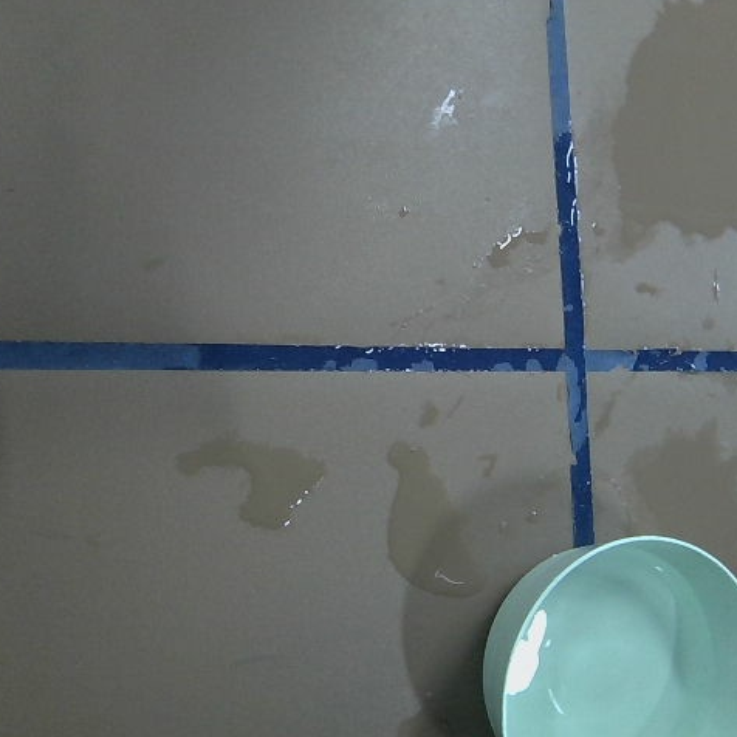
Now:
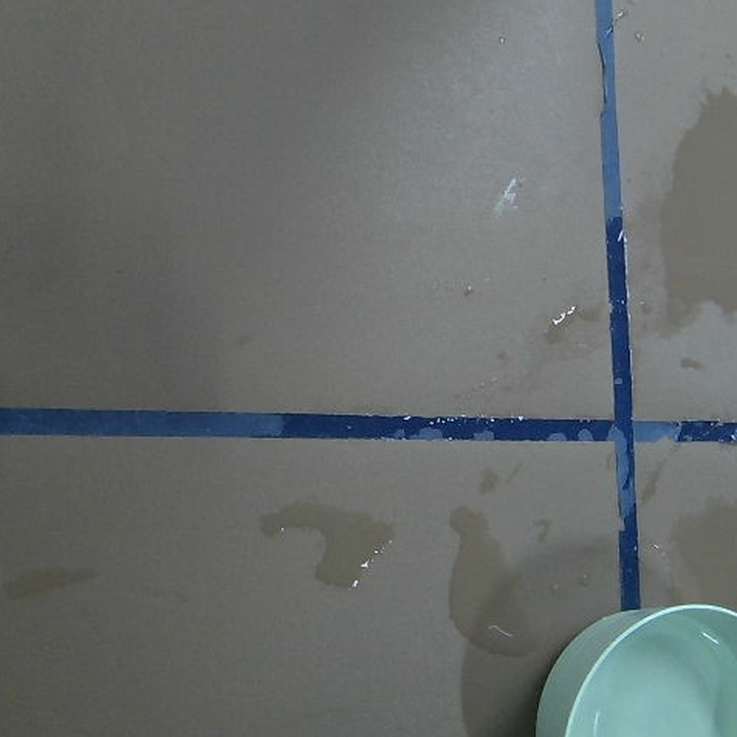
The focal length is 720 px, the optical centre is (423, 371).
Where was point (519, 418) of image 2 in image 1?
[461, 347]
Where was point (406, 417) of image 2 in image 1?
[337, 346]
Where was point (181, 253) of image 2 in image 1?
[80, 169]
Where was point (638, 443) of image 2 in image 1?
[591, 373]
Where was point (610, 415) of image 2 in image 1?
[561, 344]
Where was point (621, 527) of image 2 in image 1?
[573, 461]
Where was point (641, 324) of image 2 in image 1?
[593, 247]
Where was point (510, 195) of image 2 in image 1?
[448, 108]
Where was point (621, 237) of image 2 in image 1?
[571, 154]
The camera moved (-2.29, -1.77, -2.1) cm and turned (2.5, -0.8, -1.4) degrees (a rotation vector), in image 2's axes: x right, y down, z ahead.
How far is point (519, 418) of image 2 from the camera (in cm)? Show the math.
Same point in image 1: (461, 347)
Lens distortion: small
Without the rotation = (461, 347) rotated by (-2.5, 0.8, 1.4) degrees = (471, 379)
Parallax in x = 471 − 519 = -48 px
Pixels from centre = 471 − 423 = 48 px
Depth = (focal length × move right − pixels from centre × move ahead) ÷ parallax = (720 × (-2.29) − 48 × (-2.1)) ÷ (-48) = (-1648.8 − (-100.8)) ÷ (-48) = -1548 ÷ (-48) = 32.2 cm
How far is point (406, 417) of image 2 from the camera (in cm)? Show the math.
Same point in image 1: (337, 346)
Lens distortion: small
Without the rotation = (337, 346) rotated by (-2.5, 0.8, 1.4) degrees = (347, 375)
Parallax in x = 347 − 406 = -59 px
Pixels from centre = 347 − 423 = -76 px
Depth = (focal length × move right − pixels from centre × move ahead) ÷ parallax = (720 × (-2.29) − (-76) × (-2.1)) ÷ (-59) = (-1648.8 − 159.6) ÷ (-59) = -1808.4 ÷ (-59) = 30.7 cm
